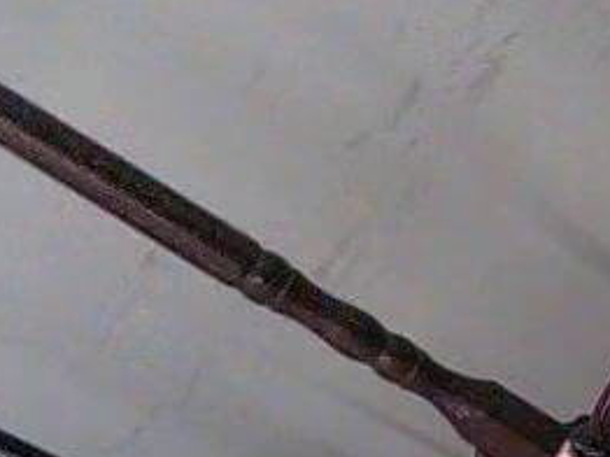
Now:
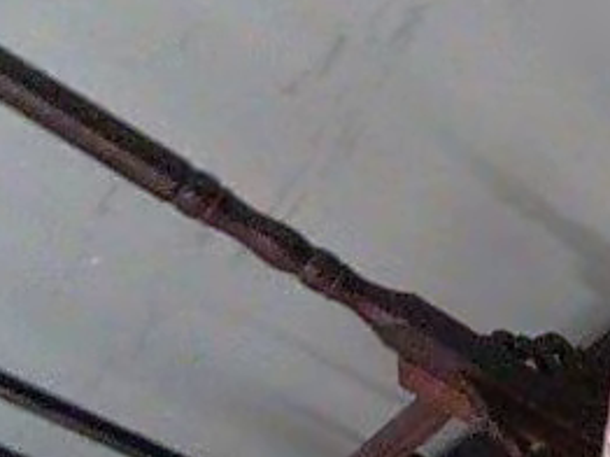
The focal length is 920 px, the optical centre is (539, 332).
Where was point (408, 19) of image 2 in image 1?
[486, 71]
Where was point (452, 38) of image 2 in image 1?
[533, 91]
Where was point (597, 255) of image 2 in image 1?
out of view
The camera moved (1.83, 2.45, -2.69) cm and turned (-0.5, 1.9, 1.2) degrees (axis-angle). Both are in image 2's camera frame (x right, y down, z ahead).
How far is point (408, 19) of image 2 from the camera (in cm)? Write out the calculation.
Match in image 1: (486, 71)
Lens distortion: small
Corrected for the turn = (486, 71) rotated by (0.5, -1.9, -1.2) degrees = (450, 63)
Shift in y = 63 - 19 = 44 px
Pixels from centre = 63 - 332 = -269 px
Depth = (focal length * move down - pixels from centre * move ahead) / shift = (920 * 2.45 - (-269) * (-2.69)) / 44 = (2254 - 723.61) / 44 = 1530.39 / 44 = 34.8 cm
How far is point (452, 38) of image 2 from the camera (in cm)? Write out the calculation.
Match in image 1: (533, 91)
Lens distortion: small
Corrected for the turn = (533, 91) rotated by (0.5, -1.9, -1.2) degrees = (497, 83)
Shift in x = 497 - 452 = 45 px
Pixels from centre = 497 - 539 = -42 px
Depth = (focal length * move right - pixels from centre * move ahead) / shift = (920 * 1.83 - (-42) * (-2.69)) / 45 = (1683.6 - 112.98) / 45 = 1570.62 / 45 = 34.9 cm
